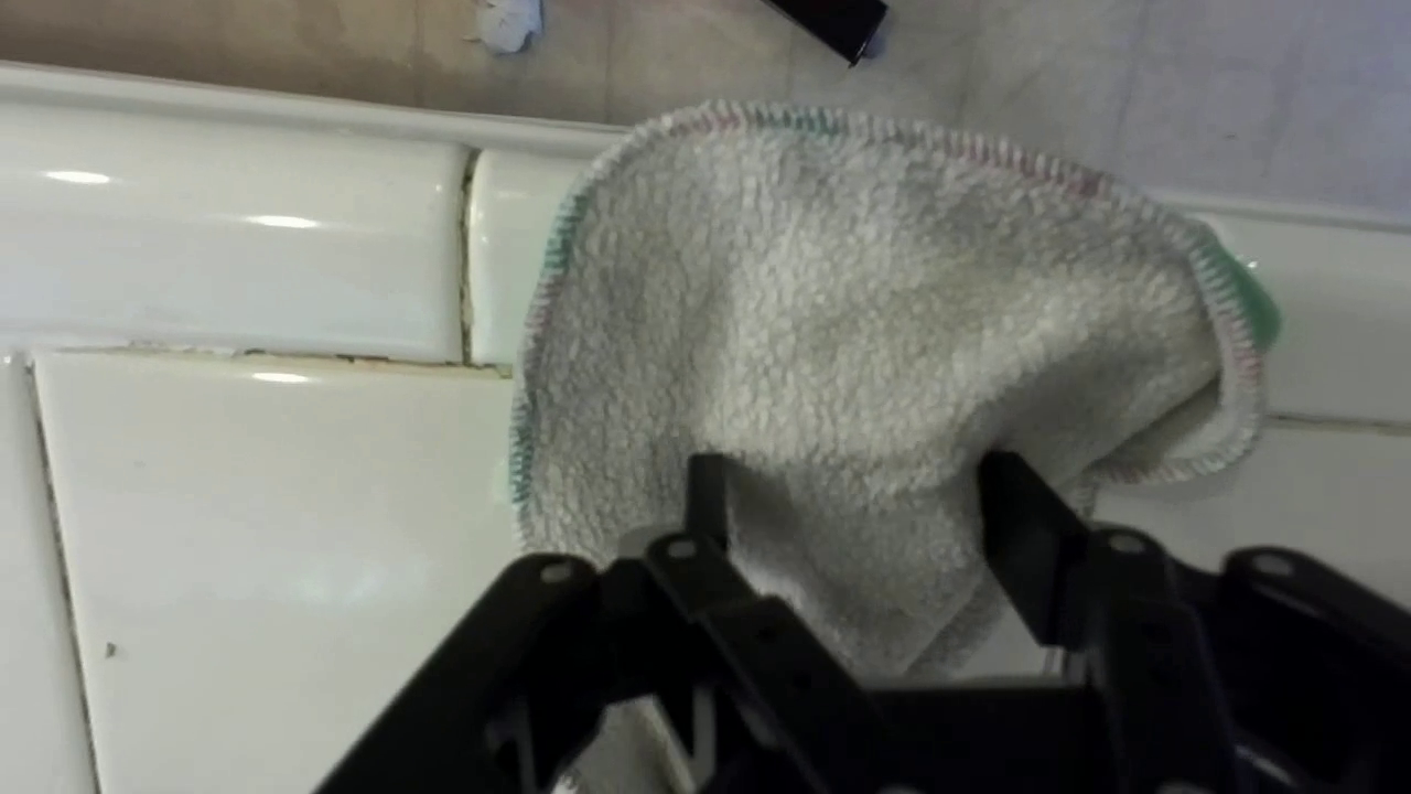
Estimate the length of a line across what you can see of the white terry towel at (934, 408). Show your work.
Real size ~ 13.3 cm
Edges: (541, 282), (1154, 479)
Size in pixels = sqrt((1154 - 541)**2 + (479 - 282)**2) = 644 px
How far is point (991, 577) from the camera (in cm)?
17.0
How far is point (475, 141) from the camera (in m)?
0.17
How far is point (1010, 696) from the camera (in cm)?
9.4
